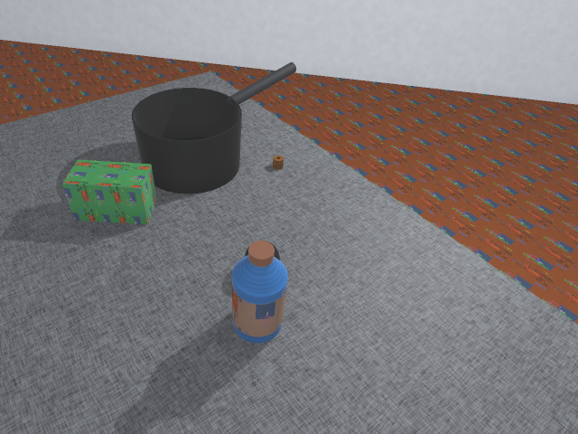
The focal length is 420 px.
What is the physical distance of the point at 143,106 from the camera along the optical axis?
0.793 metres

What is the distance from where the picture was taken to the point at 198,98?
85.4cm

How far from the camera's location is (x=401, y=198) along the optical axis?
2339mm

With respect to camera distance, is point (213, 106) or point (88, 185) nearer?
point (88, 185)

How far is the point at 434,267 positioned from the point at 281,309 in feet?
0.945

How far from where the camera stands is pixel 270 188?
807 mm

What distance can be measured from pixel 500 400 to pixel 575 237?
2.051 m

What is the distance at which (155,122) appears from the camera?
843mm

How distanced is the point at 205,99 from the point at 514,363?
691mm

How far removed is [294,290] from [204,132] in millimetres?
442

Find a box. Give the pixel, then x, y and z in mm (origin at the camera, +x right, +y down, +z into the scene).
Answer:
[110, 192], at (-284, -39, 657)

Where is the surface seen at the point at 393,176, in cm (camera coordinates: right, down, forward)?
(59.5, -23.0, 248.2)

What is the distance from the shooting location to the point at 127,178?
66.7cm

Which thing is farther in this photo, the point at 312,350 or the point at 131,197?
the point at 131,197

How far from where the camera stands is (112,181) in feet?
2.162

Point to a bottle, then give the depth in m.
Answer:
[258, 294], 0.494 m

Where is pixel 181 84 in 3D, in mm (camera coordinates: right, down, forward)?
(-284, -349, 1102)

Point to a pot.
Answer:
(192, 123)

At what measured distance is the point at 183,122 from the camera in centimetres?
88.4
